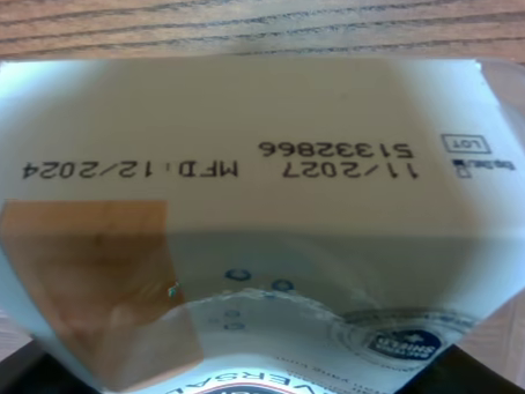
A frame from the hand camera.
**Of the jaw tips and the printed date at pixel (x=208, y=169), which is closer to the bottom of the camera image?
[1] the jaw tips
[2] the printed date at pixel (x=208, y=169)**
1

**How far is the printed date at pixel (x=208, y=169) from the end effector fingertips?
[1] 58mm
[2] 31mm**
1

